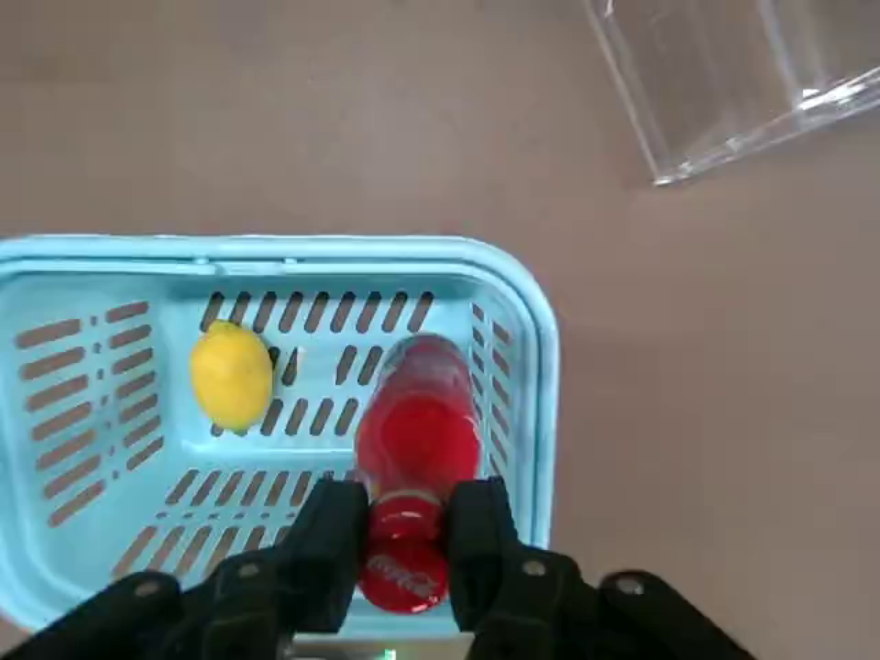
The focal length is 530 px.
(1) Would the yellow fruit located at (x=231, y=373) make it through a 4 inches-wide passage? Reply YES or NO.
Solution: YES
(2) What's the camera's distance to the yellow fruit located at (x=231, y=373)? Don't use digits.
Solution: sixteen inches
